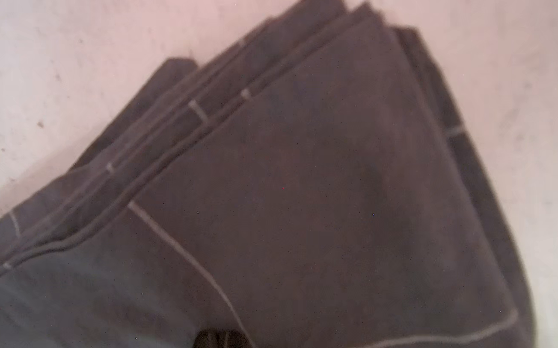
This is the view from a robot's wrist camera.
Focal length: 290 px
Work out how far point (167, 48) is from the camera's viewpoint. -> Approximately 3.2 in
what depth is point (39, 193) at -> Approximately 3.4 in
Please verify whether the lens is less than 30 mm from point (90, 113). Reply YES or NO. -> NO
